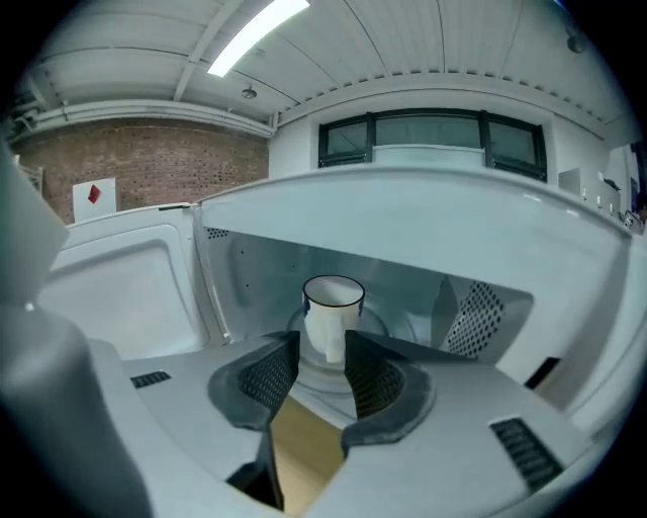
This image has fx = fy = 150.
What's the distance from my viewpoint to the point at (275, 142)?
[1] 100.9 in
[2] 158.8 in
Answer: 1
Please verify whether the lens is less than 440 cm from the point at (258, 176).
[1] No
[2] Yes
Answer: 2
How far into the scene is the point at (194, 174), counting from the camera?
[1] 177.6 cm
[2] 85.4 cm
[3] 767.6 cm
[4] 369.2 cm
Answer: 1
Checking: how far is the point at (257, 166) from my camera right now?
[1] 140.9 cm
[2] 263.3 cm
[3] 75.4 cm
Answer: 2
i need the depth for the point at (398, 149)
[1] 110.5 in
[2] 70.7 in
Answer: 2
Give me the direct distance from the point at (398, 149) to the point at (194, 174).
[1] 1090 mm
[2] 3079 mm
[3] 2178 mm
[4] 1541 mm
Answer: 2
